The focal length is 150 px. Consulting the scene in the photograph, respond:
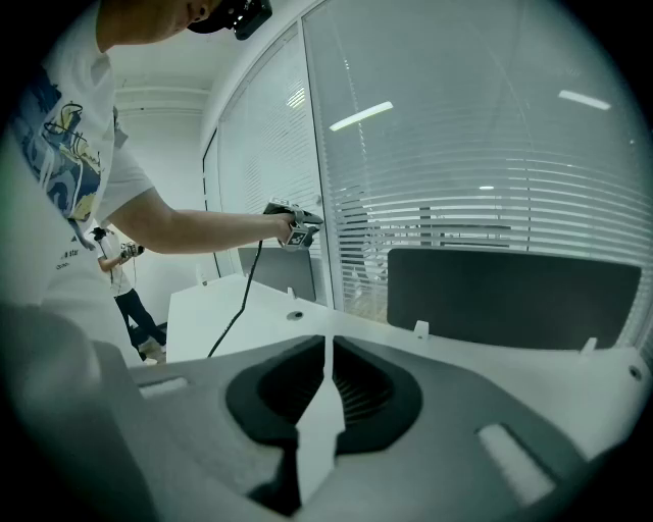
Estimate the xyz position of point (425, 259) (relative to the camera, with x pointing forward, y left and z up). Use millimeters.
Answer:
(329, -231, 0)

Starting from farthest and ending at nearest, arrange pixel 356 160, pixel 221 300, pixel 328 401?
pixel 221 300
pixel 356 160
pixel 328 401

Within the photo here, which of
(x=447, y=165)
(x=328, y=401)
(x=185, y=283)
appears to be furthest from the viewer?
(x=185, y=283)

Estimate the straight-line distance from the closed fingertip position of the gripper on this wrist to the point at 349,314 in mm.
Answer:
475

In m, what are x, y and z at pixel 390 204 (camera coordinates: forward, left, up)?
(0.386, -0.168, 0.148)

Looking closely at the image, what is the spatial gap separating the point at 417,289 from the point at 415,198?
22.8 cm

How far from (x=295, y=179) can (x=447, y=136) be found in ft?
1.723

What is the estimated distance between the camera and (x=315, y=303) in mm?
646

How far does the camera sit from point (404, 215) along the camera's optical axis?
36.9 centimetres

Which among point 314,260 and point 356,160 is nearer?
point 356,160

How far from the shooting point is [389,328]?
1.418ft

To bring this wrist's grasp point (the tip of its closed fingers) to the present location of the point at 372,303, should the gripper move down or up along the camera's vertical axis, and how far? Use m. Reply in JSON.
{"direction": "down", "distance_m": 0.091}

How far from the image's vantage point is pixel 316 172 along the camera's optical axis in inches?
19.41

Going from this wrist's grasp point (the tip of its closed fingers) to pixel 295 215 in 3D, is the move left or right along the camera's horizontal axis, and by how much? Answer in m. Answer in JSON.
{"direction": "left", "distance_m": 0.080}

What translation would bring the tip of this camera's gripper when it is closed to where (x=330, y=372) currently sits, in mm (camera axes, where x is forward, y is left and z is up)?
(200, -12, -207)

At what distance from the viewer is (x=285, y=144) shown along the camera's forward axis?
0.564m

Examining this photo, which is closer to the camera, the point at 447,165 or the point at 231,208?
the point at 447,165

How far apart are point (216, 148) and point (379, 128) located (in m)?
1.560

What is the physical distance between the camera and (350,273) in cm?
51.8

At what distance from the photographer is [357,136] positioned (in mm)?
387

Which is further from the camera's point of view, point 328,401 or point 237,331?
point 237,331

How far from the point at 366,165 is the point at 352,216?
158mm

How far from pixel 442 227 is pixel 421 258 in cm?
9.0

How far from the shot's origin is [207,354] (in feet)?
1.200

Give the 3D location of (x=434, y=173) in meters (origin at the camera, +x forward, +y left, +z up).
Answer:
(0.296, -0.252, 0.203)

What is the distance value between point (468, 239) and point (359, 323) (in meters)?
0.399

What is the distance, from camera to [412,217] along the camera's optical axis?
35.6 cm
